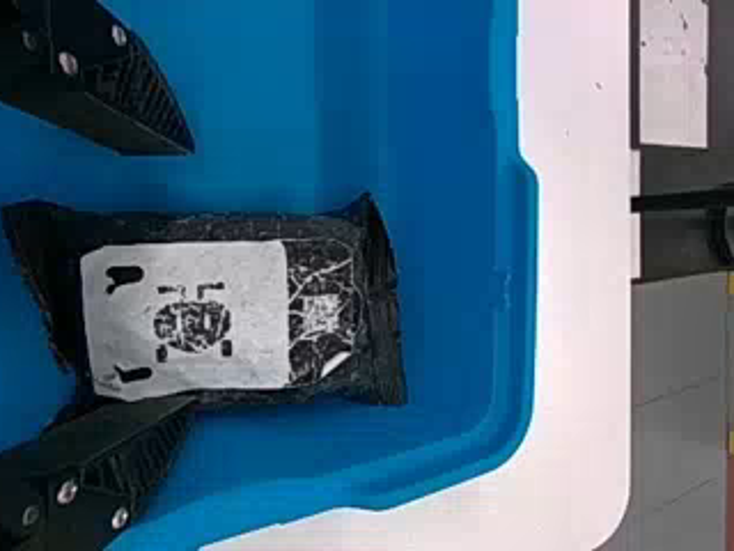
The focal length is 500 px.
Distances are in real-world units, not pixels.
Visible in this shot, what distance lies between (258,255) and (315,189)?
0.202 feet

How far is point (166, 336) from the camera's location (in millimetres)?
171

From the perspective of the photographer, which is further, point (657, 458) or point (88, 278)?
point (657, 458)

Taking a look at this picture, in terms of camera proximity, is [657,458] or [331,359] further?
[657,458]

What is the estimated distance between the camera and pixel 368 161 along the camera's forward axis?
237mm

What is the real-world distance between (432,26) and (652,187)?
1.670 m

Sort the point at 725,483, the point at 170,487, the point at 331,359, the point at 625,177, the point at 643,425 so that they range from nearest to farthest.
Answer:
the point at 170,487, the point at 331,359, the point at 625,177, the point at 643,425, the point at 725,483

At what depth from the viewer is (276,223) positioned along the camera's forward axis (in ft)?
0.608

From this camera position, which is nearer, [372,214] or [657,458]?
[372,214]

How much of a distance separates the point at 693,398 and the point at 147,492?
6.846ft

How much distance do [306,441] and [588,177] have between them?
25.1 centimetres

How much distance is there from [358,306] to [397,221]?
0.189 feet

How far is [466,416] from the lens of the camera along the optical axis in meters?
0.204

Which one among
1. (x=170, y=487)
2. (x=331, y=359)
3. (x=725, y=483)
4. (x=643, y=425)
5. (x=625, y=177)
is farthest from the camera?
(x=725, y=483)

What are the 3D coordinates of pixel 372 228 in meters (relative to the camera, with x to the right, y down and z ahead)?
(0.002, -0.019, 0.206)

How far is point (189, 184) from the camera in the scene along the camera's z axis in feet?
0.660

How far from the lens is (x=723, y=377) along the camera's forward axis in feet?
6.153

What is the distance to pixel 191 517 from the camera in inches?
5.85

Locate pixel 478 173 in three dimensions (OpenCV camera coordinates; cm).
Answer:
(4.5, -4.1, 20.2)

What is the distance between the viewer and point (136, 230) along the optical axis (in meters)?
0.169

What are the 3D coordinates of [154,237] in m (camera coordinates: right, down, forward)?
(-0.073, -0.013, 0.170)

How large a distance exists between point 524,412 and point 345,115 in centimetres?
15.2

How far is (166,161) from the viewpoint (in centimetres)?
19.6
